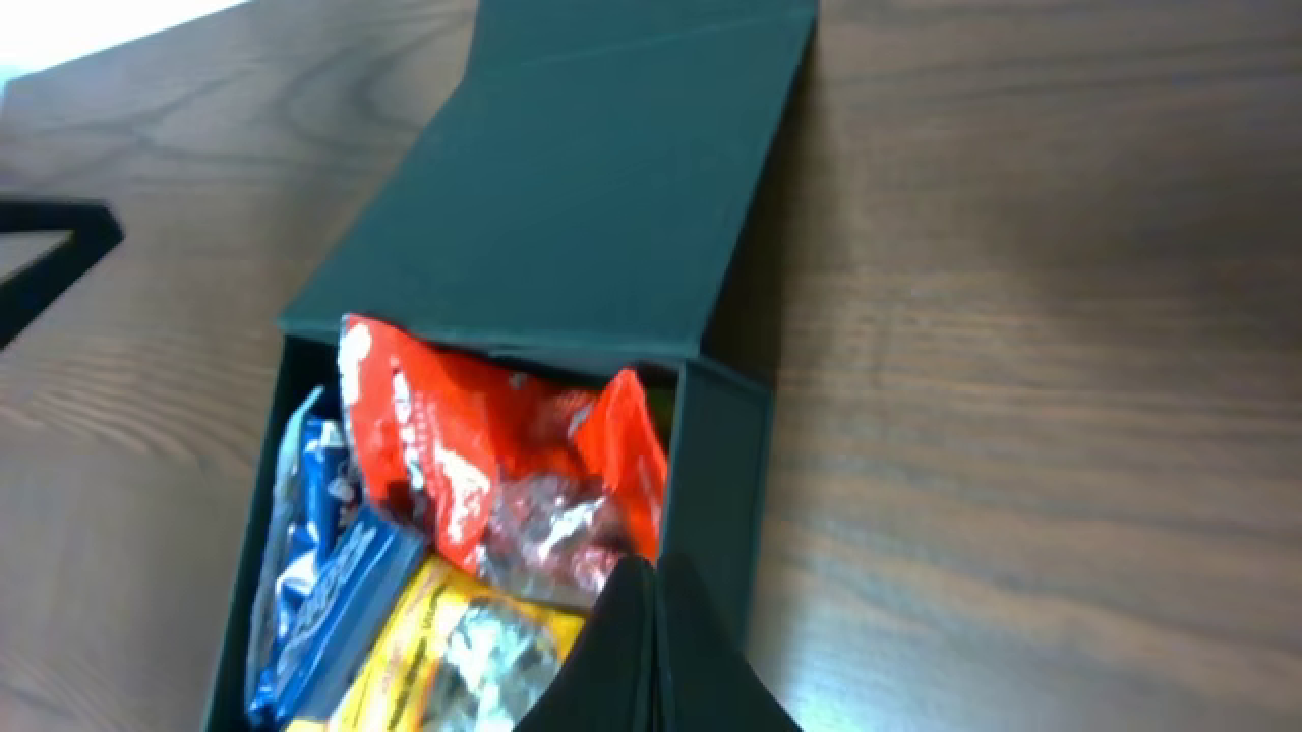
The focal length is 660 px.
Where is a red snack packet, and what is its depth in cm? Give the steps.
Position in the image: (517, 460)
Edges: (473, 573), (514, 372)
Span in pixels = √((514 - 473)² + (573 - 372)²) = 205 px
Real span ≈ 7.7 cm
Distance = focal length · real span / span in pixels = 660 · 7.7 / 205 = 24.8 cm
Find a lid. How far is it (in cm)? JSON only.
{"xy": [544, 234], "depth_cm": 25.4}
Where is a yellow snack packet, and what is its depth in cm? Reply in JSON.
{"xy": [472, 647], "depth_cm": 23.5}
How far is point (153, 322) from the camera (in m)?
0.49
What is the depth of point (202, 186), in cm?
49.5
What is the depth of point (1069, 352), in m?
0.22
